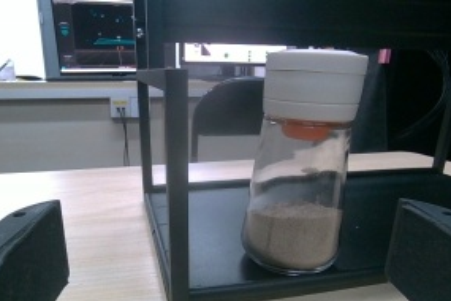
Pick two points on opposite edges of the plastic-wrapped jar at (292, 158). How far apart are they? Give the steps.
Real size ≈ 6.0 cm
Edges: (258, 154), (346, 166)
Size in the image = √((346 - 258)² + (166 - 154)²) = 89 px
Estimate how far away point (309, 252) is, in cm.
23.9
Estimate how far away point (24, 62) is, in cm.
330.1
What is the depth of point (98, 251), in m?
0.30
